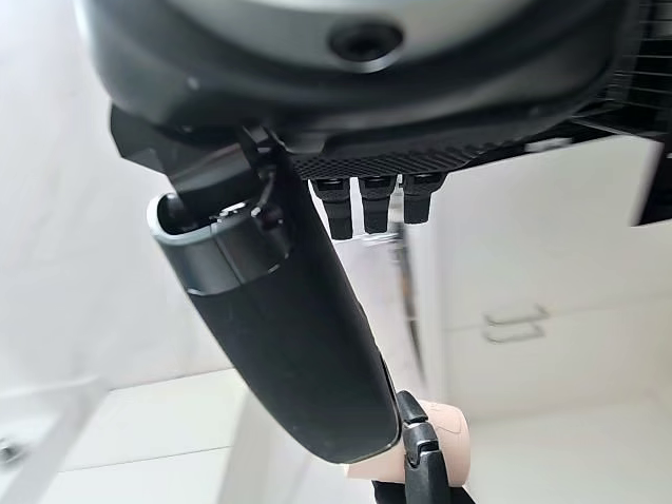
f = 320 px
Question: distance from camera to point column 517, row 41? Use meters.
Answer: 0.047 meters

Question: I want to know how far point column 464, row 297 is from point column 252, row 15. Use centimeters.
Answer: 71.1 centimeters

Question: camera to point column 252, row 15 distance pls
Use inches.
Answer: 1.7 inches

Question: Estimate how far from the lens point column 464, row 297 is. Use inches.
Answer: 26.8 inches

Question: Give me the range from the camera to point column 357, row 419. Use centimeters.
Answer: 9.4 centimeters

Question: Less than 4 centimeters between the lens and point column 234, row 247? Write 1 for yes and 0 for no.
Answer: 0

